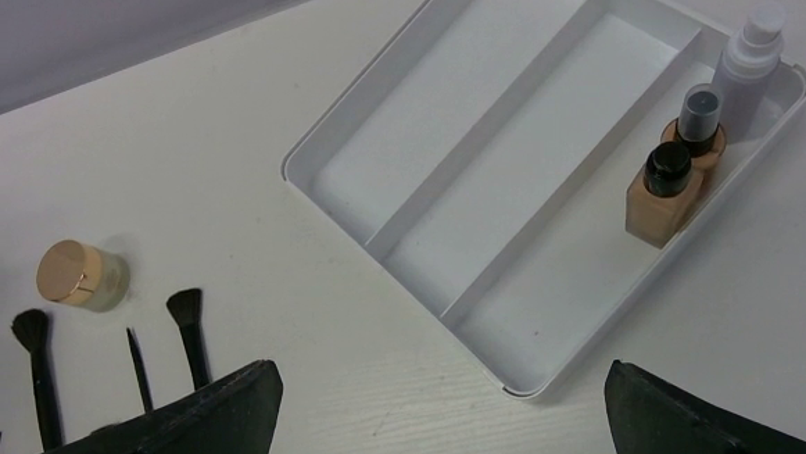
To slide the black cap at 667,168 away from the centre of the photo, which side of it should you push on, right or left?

left

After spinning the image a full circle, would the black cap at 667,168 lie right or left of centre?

right

